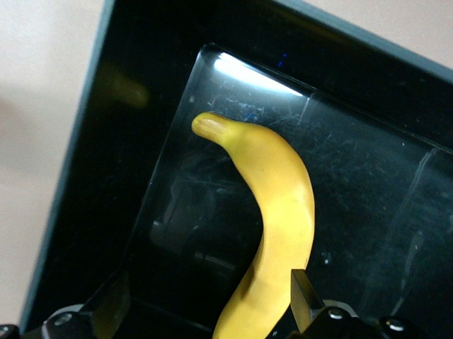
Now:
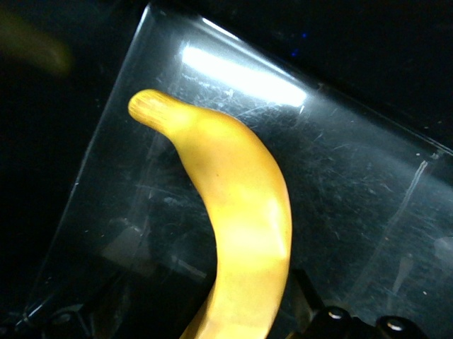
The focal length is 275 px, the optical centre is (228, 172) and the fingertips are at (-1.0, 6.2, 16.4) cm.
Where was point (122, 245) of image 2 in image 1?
[186, 226]
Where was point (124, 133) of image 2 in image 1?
[184, 142]
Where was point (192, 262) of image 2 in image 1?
[238, 236]
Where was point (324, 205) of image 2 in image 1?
[336, 186]
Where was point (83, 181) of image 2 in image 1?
[155, 181]
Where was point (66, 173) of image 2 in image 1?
[146, 175]
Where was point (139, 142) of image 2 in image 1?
[196, 149]
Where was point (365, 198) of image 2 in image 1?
[366, 179]
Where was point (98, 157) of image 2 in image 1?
[166, 161]
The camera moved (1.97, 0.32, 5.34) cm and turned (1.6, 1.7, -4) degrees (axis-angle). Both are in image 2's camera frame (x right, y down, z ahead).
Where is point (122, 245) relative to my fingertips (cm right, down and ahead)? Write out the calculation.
In image 1: (186, 226)
Lens distortion: small
With the camera's turn undone = (186, 226) rotated by (-1.6, -1.7, 4) degrees = (173, 231)
Parallax in x = 173 − 122 = 51 px
Pixels from centre = 173 − 228 = -55 px
Depth = (focal length × move right − pixels from centre × move ahead) / parallax = (275 × 1.97 − (-55) × 5.34) / 51 = (541.75 − (-293.7)) / 51 = 835.45 / 51 = 16.4 cm
Right of the camera = (x − centre x) × depth / focal length = (122 − 228) × 16.4 / 275 = -6.3 cm
Down from the camera = (y − centre y) × depth / focal length = (245 − 172) × 16.4 / 275 = 4.4 cm
From the fingertips = (right, down, depth) − fingertips = (-6.3, 4.4, 16.4) − (-1.0, 6.2, 16.4) = (-5.3, -1.8, 0.0) cm
Would the fingertips close on that exact spot? no
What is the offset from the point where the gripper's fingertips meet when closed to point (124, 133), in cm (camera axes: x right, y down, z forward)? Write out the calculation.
In image 1: (184, 142)
Lens distortion: small
With the camera's turn undone = (184, 142) rotated by (-1.6, -1.7, 4) degrees = (178, 146)
Parallax in x = 178 − 124 = 54 px
Pixels from centre = 178 − 228 = -50 px
Depth = (focal length × move right − pixels from centre × move ahead) / parallax = (275 × 1.97 − (-50) × 5.34) / 54 = (541.75 − (-267)) / 54 = 808.75 / 54 = 15.0 cm
Right of the camera = (x − centre x) × depth / focal length = (124 − 228) × 15.0 / 275 = -5.7 cm
Down from the camera = (y − centre y) × depth / focal length = (133 − 172) × 15.0 / 275 = -2.1 cm
From the fingertips = (right, down, depth) − fingertips = (-5.7, -2.1, 15.0) − (-1.0, 6.2, 16.4) = (-4.7, -8.3, -1.4) cm
Would the fingertips close on that exact spot? no
